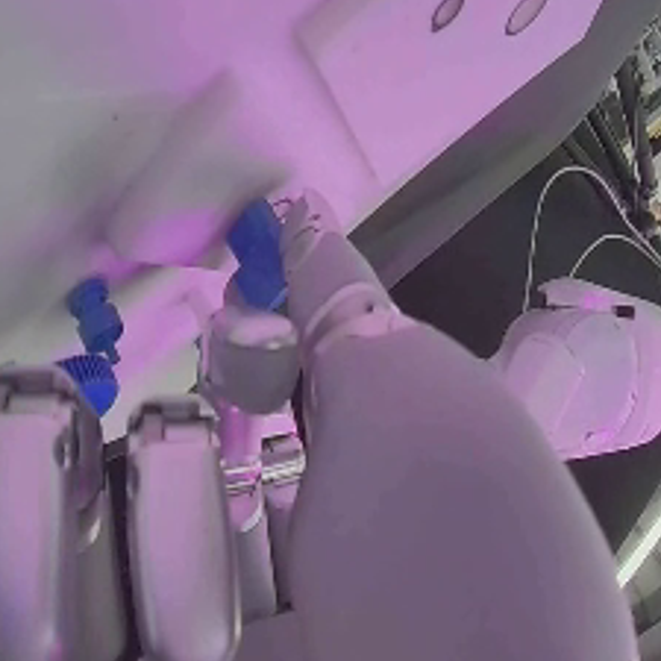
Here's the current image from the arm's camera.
1. What is the distance between the camera and the spot at pixel <136, 356>? Reply in plain English.
The spot at pixel <136, 356> appears at a camera distance of 18.0 cm.
2. Which is nearer to the camera, would you say: the spot at pixel <24, 289> or the spot at pixel <7, 215>? Reply in plain English.
Of the spot at pixel <24, 289> and the spot at pixel <7, 215>, the lower depth value goes to the spot at pixel <7, 215>.
3. Please tell me the depth of the spot at pixel <145, 245> as seen from the camera. Reply in plain English.
The depth of the spot at pixel <145, 245> is 10.5 cm.
4. Estimate how far from the lens the spot at pixel <245, 30> is. Reply in plain English.
In this image, the depth of the spot at pixel <245, 30> is roughly 7.8 cm.
5. Ranking the spot at pixel <71, 215> and the spot at pixel <292, 113> by distance from the camera, which comes out farther? Reply in plain English.
Given the spot at pixel <71, 215> and the spot at pixel <292, 113>, the farther one from the lens is the spot at pixel <292, 113>.
